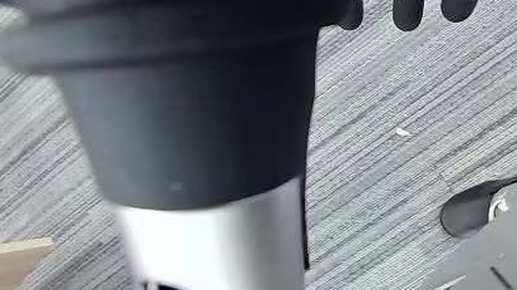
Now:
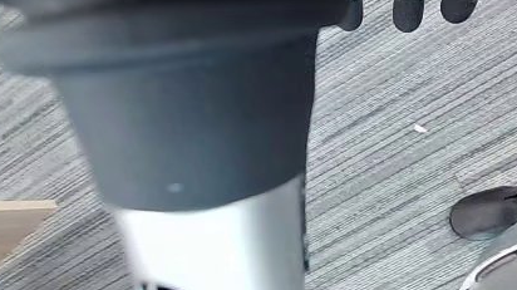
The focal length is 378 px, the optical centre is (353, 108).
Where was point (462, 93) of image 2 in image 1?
[440, 93]
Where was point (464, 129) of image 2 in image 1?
[446, 129]
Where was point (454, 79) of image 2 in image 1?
[431, 79]
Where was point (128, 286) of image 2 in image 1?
out of view
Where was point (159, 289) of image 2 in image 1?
on the gripper
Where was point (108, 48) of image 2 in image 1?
on the gripper
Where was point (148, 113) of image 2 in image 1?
on the gripper
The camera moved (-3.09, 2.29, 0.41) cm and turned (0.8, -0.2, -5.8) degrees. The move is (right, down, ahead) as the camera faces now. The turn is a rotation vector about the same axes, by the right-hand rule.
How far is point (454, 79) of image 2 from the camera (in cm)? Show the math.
In image 1: (431, 79)
Lens distortion: small
With the camera's turn undone = (431, 79) rotated by (-0.8, 0.2, 5.8) degrees = (435, 92)
Disparity in x = 435 − 454 = -19 px
Pixels from centre = 435 − 353 = 82 px
Depth = (focal length × move right − pixels from centre × move ahead) / disparity = (378 × (-3.09) − 82 × 0.41) / (-19) = (-1168.02 − 33.62) / (-19) = -1201.64 / (-19) = 63.2 cm
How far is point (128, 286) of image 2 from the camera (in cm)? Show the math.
In image 1: out of view, so can't triangulate
Depth ≈ 70.2 cm
